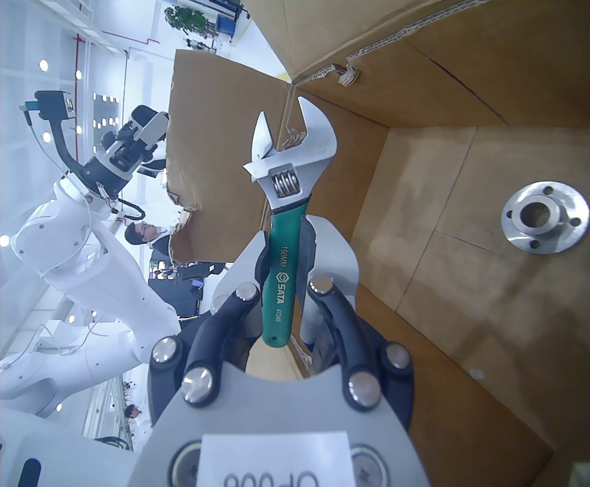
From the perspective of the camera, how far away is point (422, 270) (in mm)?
246

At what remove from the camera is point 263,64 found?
2933 millimetres

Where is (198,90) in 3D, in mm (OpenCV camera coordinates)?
(-87, -143, 208)

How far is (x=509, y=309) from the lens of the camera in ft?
0.559

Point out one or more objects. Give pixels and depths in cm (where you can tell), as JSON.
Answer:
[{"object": "round metal flange", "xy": [544, 216]}, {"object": "box", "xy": [461, 83], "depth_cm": 14.0}, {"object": "wrench", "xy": [288, 180], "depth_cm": 11.8}]

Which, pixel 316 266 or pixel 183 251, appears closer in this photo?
pixel 316 266

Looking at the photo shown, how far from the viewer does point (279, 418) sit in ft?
0.173

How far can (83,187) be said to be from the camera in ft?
0.984

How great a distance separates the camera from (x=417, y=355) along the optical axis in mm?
214

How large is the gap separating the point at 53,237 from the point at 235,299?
373 mm

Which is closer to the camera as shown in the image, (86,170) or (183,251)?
(183,251)

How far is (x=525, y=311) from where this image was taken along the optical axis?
16.1 centimetres

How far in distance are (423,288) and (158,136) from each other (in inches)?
15.14

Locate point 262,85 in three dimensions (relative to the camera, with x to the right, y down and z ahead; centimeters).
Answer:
(-2.6, -15.9, 22.5)

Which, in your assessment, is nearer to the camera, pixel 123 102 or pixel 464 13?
pixel 464 13

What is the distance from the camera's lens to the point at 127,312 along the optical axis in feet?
1.353

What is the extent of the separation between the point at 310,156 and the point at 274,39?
0.171m

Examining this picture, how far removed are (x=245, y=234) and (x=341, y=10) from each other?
22.4cm
